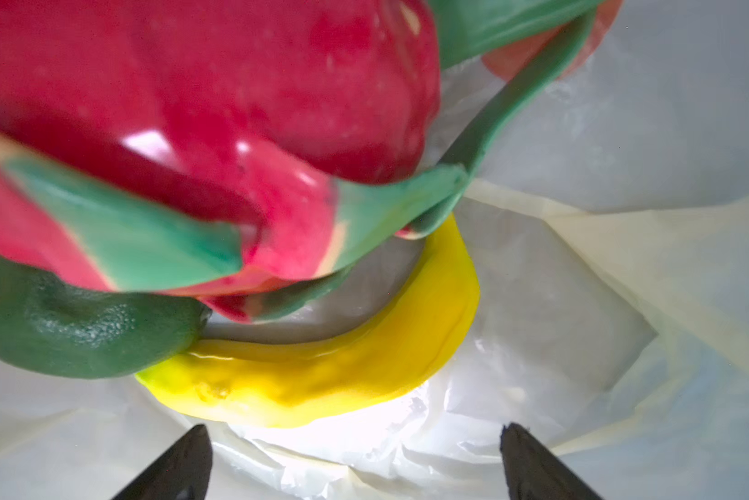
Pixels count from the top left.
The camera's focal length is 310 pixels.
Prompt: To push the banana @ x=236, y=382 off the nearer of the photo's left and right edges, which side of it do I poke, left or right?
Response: right

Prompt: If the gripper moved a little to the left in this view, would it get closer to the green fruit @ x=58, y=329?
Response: yes

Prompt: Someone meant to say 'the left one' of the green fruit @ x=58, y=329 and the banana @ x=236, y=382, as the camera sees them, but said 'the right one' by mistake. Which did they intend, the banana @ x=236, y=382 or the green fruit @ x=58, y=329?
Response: the green fruit

